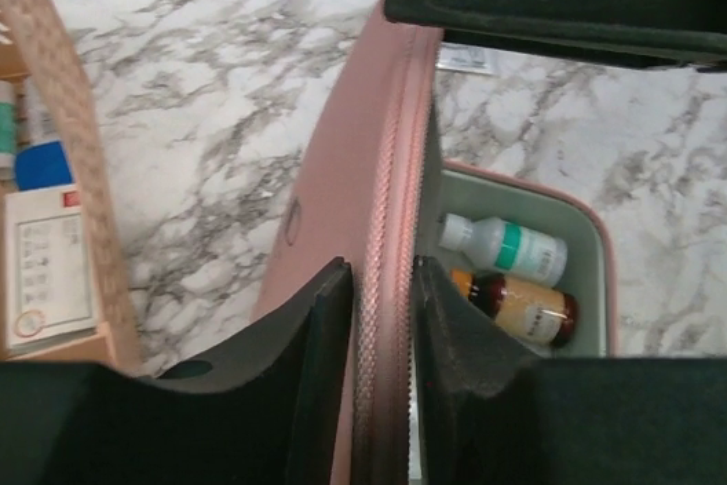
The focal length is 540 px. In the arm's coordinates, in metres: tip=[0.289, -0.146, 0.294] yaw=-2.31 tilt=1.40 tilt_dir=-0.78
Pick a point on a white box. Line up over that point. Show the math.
White box: at (51, 303)
Going straight down, the gripper lands at: (380, 268)
Gap right in the image ~ -0.176 m
Gap up in the image ~ 0.058 m (as if seen from straight overhead; perspective puts the point's pixel below the landing spot)
Image right, in the arm's axes = (cos(yaw), sin(yaw)) = (cos(-2.31), sin(-2.31)) = (-0.674, -0.739)
Image up, in the arm's axes = (-sin(yaw), cos(yaw)) = (0.739, -0.674)
Move = gap right * image right + gap up * image up = -0.176 * (-0.674, -0.739) + 0.058 * (0.739, -0.674) = (0.161, 0.091) m
Target = tip + move = (0.289, -0.146) + (0.161, 0.091) = (0.450, -0.055) m
Distance to move = sqrt(0.161**2 + 0.091**2) = 0.185 m
Already lined up (within 0.02 m)? 0.185 >= 0.02, so no
